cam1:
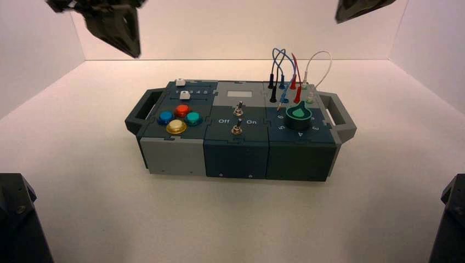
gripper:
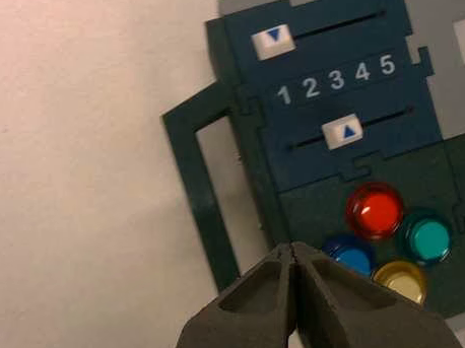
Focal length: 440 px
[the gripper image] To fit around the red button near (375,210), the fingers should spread 3.1 cm.
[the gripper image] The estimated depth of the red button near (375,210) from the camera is 23.5 cm.
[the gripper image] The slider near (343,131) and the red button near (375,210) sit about 4.6 cm from each other.
